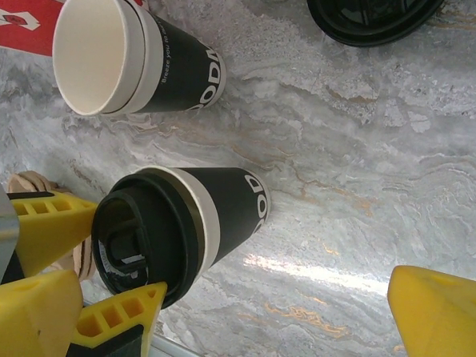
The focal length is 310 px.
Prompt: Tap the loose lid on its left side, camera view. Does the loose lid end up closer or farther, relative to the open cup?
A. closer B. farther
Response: B. farther

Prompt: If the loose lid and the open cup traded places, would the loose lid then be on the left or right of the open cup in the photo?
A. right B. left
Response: B. left

